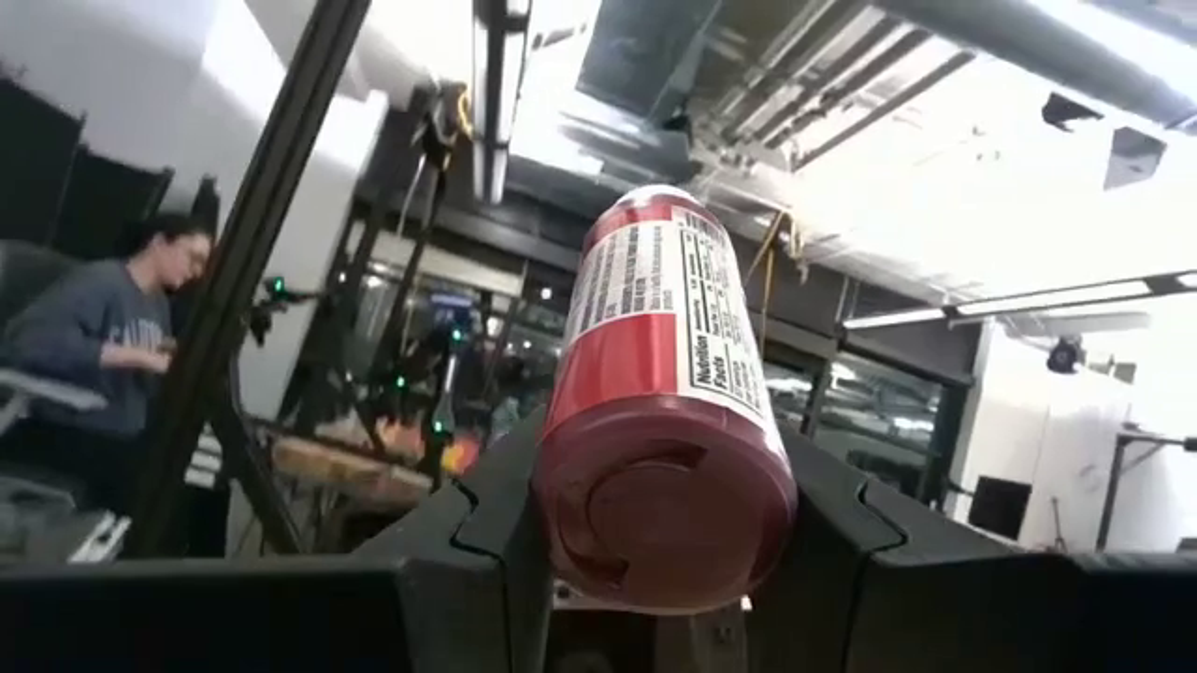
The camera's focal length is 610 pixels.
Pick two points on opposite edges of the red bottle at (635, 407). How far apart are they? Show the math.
Real size ~ 3.2 cm
Opposite edges: (544, 431), (763, 376)
Size in pixels = sqrt((763 - 544)**2 + (431 - 376)**2) = 226 px
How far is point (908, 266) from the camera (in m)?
4.337
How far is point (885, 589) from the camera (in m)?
0.056
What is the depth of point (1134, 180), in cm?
258.4
